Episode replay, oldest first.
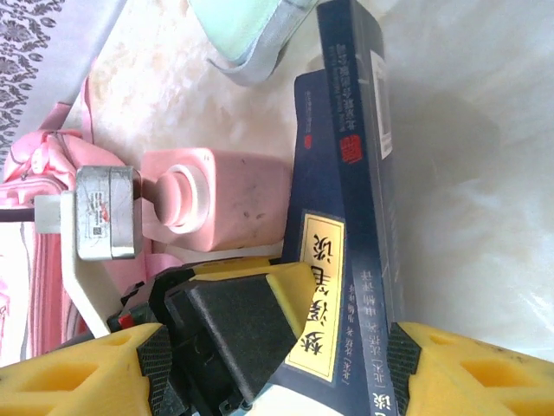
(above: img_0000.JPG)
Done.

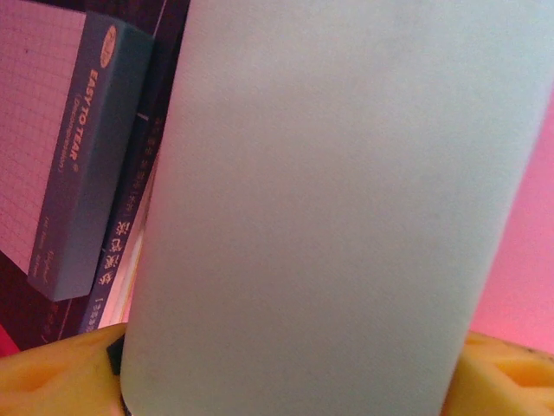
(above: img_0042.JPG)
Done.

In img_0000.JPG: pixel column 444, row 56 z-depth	154 mm
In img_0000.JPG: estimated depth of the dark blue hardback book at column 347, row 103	117 mm
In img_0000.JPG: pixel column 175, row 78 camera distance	297 mm
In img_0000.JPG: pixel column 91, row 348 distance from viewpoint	74 mm
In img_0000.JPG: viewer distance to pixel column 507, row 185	140 mm
